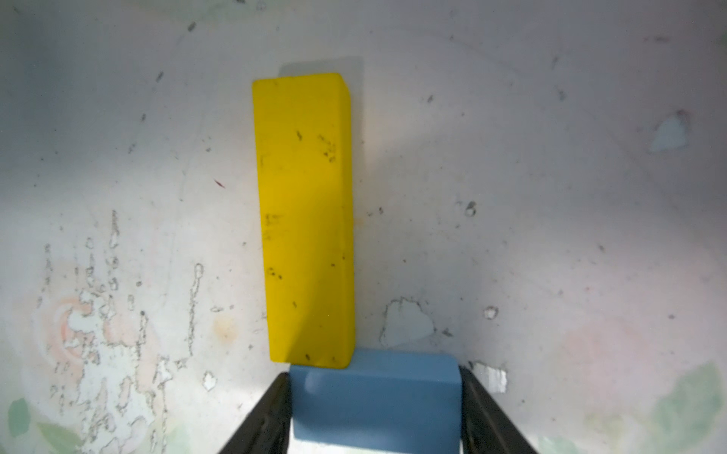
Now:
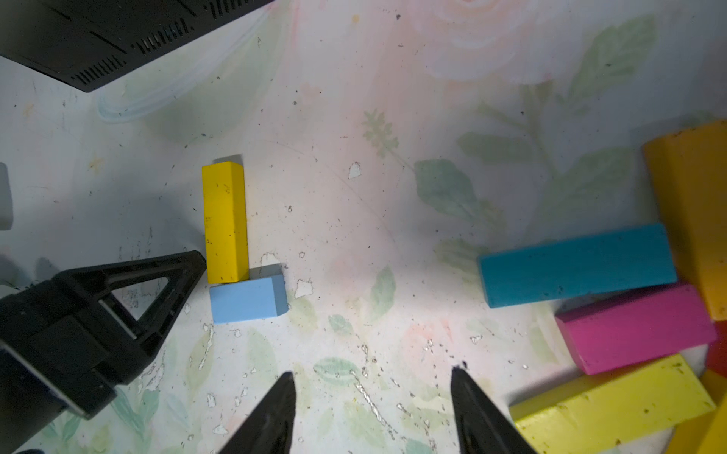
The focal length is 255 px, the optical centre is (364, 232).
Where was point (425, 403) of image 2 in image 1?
out of view
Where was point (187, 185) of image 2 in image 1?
[199, 126]
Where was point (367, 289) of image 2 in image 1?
[646, 402]
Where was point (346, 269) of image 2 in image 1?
[601, 356]
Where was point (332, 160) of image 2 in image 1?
[609, 101]
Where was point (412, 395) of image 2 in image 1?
out of view
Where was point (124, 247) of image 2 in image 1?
[55, 246]
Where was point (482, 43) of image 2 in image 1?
out of view
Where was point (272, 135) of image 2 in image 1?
[438, 17]
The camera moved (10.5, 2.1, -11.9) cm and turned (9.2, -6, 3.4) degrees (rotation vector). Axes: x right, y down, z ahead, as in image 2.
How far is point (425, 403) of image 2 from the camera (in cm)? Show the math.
In image 1: out of view, so can't triangulate
Depth ≈ 17.4 cm
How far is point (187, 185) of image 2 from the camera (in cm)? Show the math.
In image 1: (199, 126)
Lens distortion: small
With the camera's turn undone = (199, 126) rotated by (-9.2, 6, -3.4) degrees = (237, 184)
Shift in x = 237 - 187 = 50 px
Pixels from centre = 237 - 364 = -127 px
Depth = (focal length * move right - pixels from centre * move ahead) / shift = (255 * 10.5 - (-127) * (-11.9)) / 50 = (2677.5 - 1511.3) / 50 = 1166.2 / 50 = 23.3 cm
